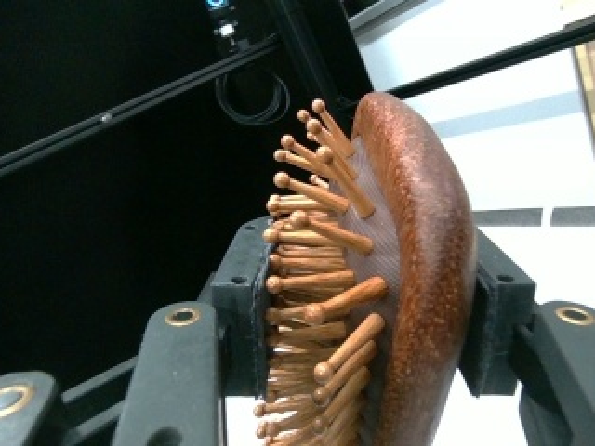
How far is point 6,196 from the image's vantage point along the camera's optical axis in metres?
1.055

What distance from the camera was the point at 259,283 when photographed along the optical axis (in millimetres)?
83

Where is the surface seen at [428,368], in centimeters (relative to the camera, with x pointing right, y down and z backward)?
(2.2, 2.5, -6.7)

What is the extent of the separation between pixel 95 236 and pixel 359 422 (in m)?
1.245

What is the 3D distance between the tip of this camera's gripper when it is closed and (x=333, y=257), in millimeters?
17

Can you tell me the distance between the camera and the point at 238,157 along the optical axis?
4.750 feet

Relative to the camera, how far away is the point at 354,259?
92mm

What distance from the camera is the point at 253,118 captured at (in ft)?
4.827

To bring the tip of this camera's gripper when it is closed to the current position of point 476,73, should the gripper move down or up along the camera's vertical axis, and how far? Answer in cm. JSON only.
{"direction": "up", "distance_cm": 39.8}

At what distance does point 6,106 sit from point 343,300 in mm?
1266

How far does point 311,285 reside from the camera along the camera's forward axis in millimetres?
90

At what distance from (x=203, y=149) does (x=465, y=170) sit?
995mm

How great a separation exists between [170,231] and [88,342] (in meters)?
0.391

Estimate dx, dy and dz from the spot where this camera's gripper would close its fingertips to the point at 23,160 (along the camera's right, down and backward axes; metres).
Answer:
(-0.696, -0.161, -0.927)

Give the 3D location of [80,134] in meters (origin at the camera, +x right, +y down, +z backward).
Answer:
(-0.572, -0.234, -1.099)

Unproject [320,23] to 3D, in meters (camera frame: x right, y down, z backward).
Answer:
(0.081, -0.690, -1.386)

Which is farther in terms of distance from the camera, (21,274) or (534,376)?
(21,274)

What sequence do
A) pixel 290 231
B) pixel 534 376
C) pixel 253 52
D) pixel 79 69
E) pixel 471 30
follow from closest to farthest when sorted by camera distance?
pixel 534 376 < pixel 290 231 < pixel 79 69 < pixel 471 30 < pixel 253 52

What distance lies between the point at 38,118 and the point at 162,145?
32.6 centimetres

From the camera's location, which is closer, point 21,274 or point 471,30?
point 21,274

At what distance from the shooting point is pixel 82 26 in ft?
3.765

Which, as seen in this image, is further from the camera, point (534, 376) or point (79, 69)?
point (79, 69)

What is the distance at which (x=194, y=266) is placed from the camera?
1.361m

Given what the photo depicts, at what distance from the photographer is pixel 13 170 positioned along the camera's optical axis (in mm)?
1027

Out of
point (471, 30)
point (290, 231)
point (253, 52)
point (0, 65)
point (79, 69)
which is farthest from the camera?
point (253, 52)

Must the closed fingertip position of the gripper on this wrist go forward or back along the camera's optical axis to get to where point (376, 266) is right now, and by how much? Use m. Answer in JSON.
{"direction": "back", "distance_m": 0.027}
